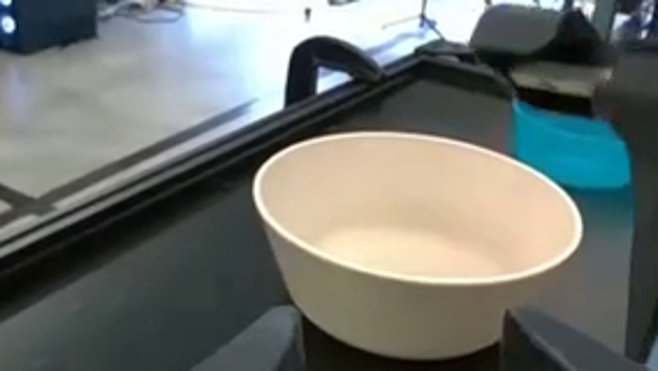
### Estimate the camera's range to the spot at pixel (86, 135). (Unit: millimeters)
approximately 2365 millimeters

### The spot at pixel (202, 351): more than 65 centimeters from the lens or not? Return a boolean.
false

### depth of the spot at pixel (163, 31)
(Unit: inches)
approximately 136.7 inches

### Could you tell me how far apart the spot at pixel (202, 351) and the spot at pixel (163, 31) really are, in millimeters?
approximately 3276 millimeters

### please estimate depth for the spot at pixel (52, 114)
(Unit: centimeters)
approximately 249.7 centimeters

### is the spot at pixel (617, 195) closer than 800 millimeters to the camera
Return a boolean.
true

